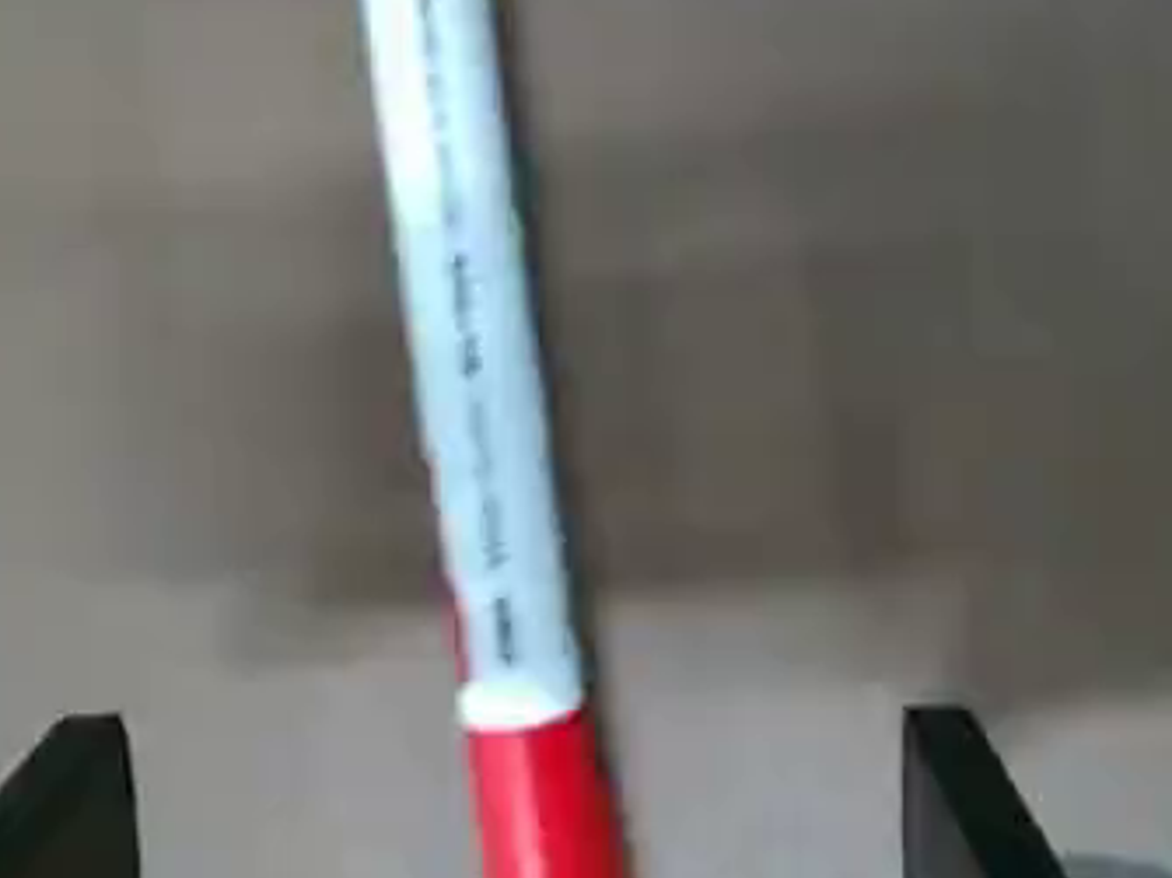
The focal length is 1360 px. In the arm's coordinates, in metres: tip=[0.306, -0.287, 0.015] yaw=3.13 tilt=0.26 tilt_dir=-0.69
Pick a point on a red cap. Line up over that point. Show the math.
Red cap: pixel (544, 855)
Spot straight below the gripper: (528, 767)
Offset right in the image: about 0.002 m
Offset up in the image: about -0.010 m
Image right, in the arm's axes = (cos(yaw), sin(yaw)) = (cos(3.13), sin(3.13)) = (-1.000, 0.012)
Image up, in the arm's axes = (-sin(yaw), cos(yaw)) = (-0.012, -1.000)
Move = offset right * image right + offset up * image up = 0.002 * (-1.000, 0.012) + (-0.010) * (-0.012, -1.000) = (-0.002, 0.010) m
New position = tip + move = (0.306, -0.287) + (-0.002, 0.010) = (0.304, -0.277) m
Length of the move = sqrt((-0.002)^2 + 0.010^2) = 0.010 m
Lined up before the move (within 0.02 m)? 0.010 < 0.02, so yes
